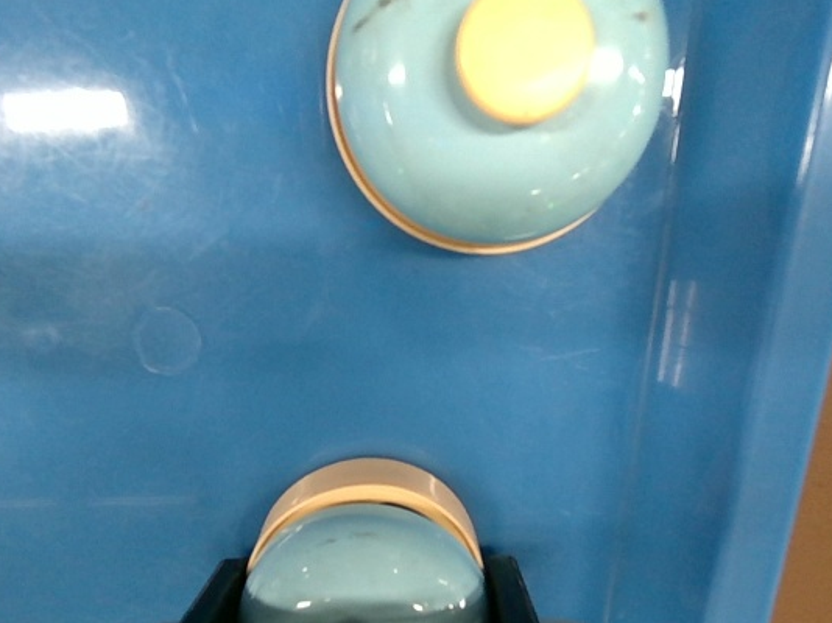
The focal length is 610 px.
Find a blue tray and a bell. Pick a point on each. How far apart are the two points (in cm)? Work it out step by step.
Blue tray: at (778, 391), depth ≈ 11.5 cm
Bell: at (370, 603), depth ≈ 12.1 cm
Gap across the image ≈ 9.0 cm
Depth gap = 12.1 − 11.5 = 0.6 cm
Total distance = √(gap across the image² + depth gap²) = √(9.0² + 0.6²) = 9.0 cm
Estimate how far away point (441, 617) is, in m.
0.123
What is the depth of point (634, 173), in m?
0.131
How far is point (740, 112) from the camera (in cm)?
11.5
